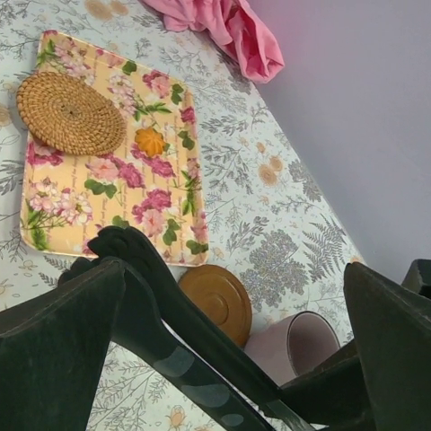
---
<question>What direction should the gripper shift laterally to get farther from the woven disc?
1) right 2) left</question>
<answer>1) right</answer>
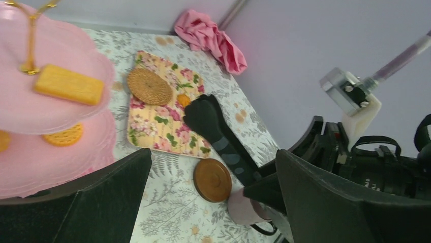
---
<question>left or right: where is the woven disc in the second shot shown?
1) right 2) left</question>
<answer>2) left</answer>
